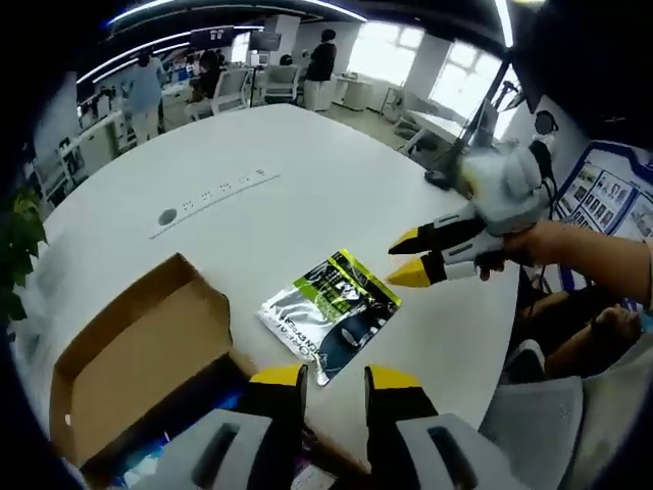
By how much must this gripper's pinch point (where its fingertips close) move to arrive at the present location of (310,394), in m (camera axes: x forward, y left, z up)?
(0.078, 0.026, -0.088)

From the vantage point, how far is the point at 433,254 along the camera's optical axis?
0.208m

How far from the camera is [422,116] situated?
152.5cm

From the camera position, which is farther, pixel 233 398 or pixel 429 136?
pixel 429 136

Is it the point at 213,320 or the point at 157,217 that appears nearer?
the point at 213,320

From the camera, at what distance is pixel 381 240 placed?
36.2 centimetres

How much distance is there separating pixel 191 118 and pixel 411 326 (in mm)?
2701

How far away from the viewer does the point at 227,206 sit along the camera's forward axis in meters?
0.334

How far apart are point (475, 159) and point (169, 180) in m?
0.557

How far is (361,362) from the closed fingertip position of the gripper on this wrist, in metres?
0.132

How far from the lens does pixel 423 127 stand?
1567 millimetres

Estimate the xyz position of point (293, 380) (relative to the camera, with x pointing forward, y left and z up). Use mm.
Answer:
(85, 19, -51)

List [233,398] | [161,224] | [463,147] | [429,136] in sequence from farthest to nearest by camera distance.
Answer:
[429,136] → [463,147] → [161,224] → [233,398]

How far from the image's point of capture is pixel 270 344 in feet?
0.743

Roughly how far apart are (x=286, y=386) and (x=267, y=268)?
0.221 metres

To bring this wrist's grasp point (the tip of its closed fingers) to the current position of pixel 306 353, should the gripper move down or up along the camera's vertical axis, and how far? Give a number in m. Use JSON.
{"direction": "down", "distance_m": 0.047}

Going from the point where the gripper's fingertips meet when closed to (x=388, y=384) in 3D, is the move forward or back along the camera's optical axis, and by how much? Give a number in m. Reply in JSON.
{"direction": "back", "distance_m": 0.042}

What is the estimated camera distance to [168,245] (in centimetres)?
26.4

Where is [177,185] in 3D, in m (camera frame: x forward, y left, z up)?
(0.343, 0.344, 0.175)

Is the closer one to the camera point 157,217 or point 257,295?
point 257,295

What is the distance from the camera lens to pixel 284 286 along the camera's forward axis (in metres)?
0.273

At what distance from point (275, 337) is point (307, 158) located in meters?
0.427

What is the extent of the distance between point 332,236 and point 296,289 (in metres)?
0.114

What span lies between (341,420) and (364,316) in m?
0.132

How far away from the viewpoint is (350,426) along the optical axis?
0.188 metres

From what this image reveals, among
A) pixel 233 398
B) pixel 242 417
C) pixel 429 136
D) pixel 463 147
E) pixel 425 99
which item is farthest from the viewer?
pixel 425 99

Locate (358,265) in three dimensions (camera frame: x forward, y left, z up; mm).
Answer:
(315, -32, 1)
